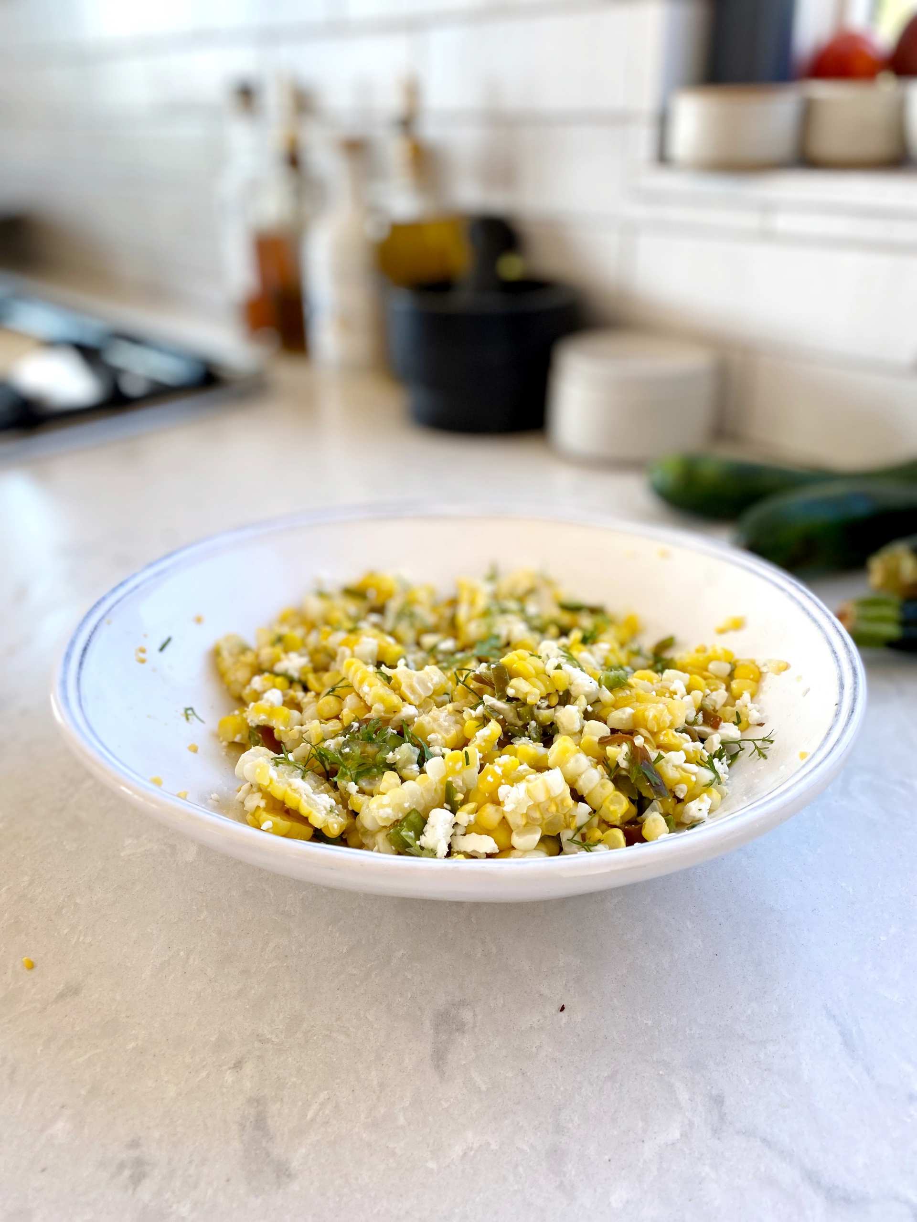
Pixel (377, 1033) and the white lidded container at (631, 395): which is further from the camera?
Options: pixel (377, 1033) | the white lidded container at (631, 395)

the white lidded container at (631, 395)

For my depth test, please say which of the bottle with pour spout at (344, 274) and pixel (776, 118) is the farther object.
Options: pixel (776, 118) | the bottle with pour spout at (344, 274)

the bottle with pour spout at (344, 274)

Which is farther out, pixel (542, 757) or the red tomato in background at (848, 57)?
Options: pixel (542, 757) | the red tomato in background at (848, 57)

the red tomato in background at (848, 57)

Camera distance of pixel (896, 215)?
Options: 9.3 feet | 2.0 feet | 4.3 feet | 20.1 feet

4.3 feet

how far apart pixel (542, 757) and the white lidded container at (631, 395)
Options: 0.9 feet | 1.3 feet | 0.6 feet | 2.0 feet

2.0 feet

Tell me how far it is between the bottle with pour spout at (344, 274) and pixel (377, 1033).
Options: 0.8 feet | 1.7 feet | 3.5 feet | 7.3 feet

3.5 feet

